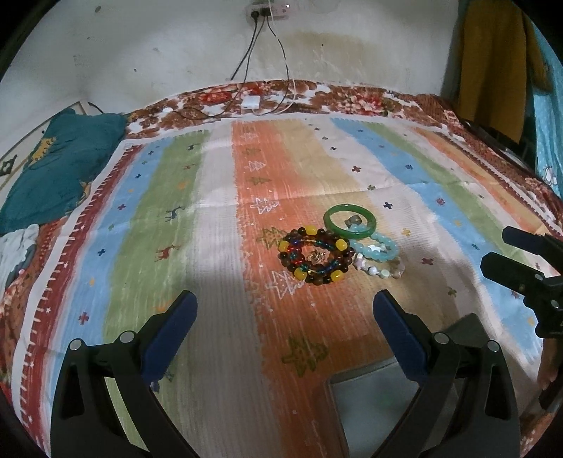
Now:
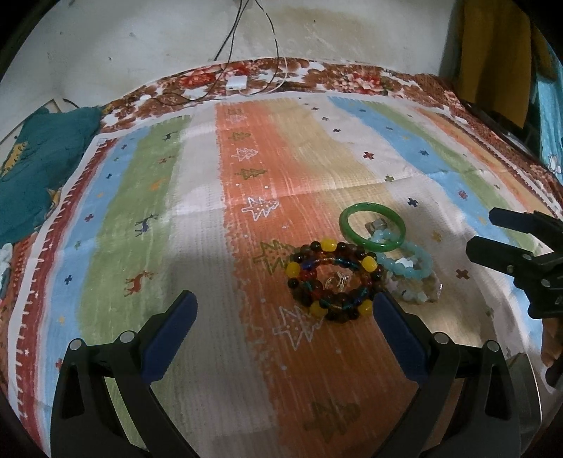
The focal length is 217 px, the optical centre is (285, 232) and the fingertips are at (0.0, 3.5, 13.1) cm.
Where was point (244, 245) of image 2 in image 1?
[250, 230]
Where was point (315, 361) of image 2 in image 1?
[295, 309]
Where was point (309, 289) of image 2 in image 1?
[294, 259]
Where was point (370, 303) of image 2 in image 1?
[341, 273]
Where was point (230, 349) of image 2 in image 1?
[233, 295]
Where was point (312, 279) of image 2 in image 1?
[297, 253]
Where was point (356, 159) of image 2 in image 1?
[346, 171]
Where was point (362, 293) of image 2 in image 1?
[334, 263]
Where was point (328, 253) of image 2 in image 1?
[311, 236]
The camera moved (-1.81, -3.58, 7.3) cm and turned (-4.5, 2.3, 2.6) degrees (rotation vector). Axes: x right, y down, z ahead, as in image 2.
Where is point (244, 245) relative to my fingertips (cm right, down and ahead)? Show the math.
In image 1: (250, 230)
Lens distortion: small
Without the rotation = (250, 230) rotated by (4.5, -2.3, -2.6) degrees = (240, 215)
Disparity in y = 215 − 245 = -30 px
Pixels from centre = 215 − 232 = -17 px
Depth = (focal length × move down − pixels from centre × move ahead) ÷ disparity = (217 × (-3.58) − (-17) × 7.3) ÷ (-30) = (-776.86 − (-124.1)) ÷ (-30) = -652.76 ÷ (-30) = 21.8 cm
Right of the camera = (x − centre x) × depth ÷ focal length = (244 − 285) × 21.8 ÷ 217 = -4.1 cm
Down from the camera = (y − centre y) × depth ÷ focal length = (245 − 232) × 21.8 ÷ 217 = 1.3 cm
Offset = (right, down, depth) − fingertips = (-4.1, 1.3, 21.8) − (0.0, 3.5, 13.1) = (-4.1, -2.2, 8.7) cm
Between the fingers? no
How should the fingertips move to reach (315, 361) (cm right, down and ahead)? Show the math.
In image 1: (295, 309)
Lens distortion: too large to triangulate
Depth by eye ≈ 13.8 cm
Right of the camera ≈ 2.2 cm
Down from the camera ≈ 9.5 cm
Offset = (right, down, depth) − fingertips = (2.2, 9.5, 13.8) − (0.0, 3.5, 13.1) = (2.2, 6.0, 0.7) cm
Between the fingers? no
